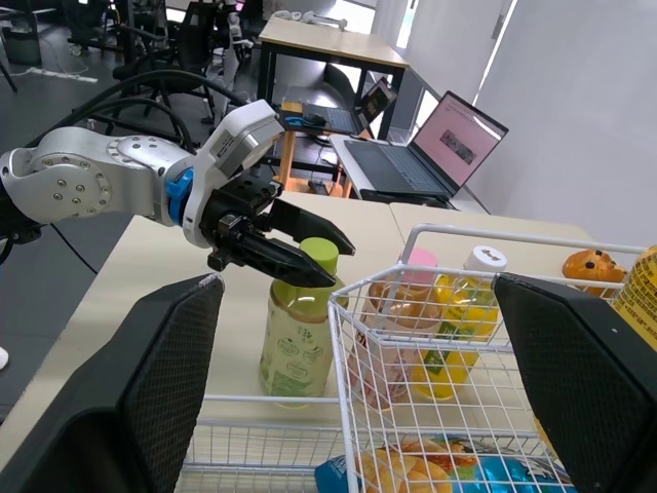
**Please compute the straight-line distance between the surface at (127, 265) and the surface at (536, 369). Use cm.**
approx 46.9cm

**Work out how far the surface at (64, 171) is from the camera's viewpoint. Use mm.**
I'd estimate 274mm.

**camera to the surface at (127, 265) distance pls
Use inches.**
Approximately 18.2in.

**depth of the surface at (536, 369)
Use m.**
Depth: 0.084m.

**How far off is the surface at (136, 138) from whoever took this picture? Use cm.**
Approximately 31.1cm.

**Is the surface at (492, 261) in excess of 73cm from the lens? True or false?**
False.

